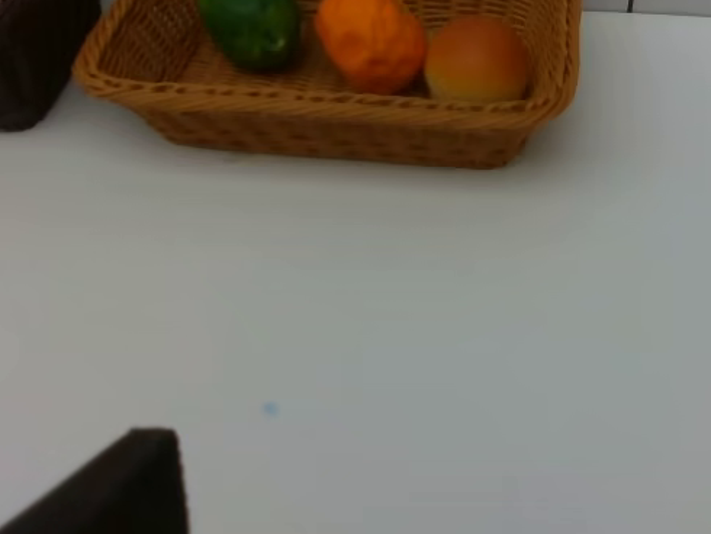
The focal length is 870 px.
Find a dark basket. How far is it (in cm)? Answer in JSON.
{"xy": [42, 32], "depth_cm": 51.6}
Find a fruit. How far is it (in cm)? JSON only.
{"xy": [250, 13], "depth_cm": 53.3}
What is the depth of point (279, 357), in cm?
41.3
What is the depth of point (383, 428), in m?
0.39
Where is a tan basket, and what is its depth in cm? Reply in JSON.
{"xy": [325, 129], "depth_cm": 48.2}
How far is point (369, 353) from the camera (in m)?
0.41
